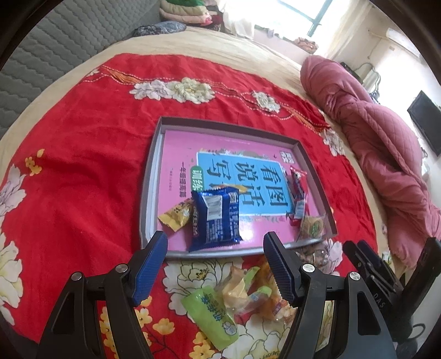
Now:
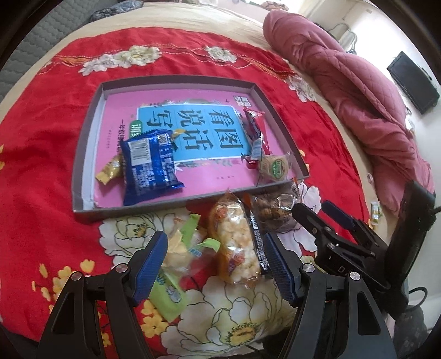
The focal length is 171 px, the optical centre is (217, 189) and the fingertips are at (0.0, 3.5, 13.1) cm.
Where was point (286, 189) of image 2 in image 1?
[319, 246]
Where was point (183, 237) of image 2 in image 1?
[245, 285]
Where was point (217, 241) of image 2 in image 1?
[269, 288]
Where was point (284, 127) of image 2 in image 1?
[320, 187]
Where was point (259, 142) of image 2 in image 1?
[302, 203]
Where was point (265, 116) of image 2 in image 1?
[306, 176]
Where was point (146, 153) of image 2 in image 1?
[218, 209]
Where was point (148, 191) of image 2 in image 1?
[213, 242]
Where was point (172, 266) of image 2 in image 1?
[235, 307]
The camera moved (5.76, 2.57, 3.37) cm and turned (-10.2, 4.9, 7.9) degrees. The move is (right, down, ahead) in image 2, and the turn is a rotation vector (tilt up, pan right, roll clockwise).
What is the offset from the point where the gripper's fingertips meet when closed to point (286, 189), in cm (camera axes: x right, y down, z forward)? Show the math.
In image 1: (319, 246)
Lens distortion: too large to triangulate
Depth by eye ≈ 20.8 cm
Right of the camera ≈ 9.0 cm
Down from the camera ≈ 0.0 cm
From the fingertips = (right, down, depth) - fingertips = (9.0, 0.0, 20.8) - (0.0, 3.5, 13.1) = (9.0, -3.5, 7.7) cm
Between the fingers? no
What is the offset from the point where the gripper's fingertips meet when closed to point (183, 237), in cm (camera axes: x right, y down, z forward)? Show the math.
In image 1: (245, 285)
Lens distortion: too large to triangulate
Depth by eye ≈ 14.6 cm
Right of the camera ≈ -3.0 cm
Down from the camera ≈ 4.3 cm
From the fingertips = (right, down, depth) - fingertips = (-3.0, 4.3, 14.6) - (0.0, 3.5, 13.1) = (-3.0, 0.8, 1.5) cm
Between the fingers? maybe
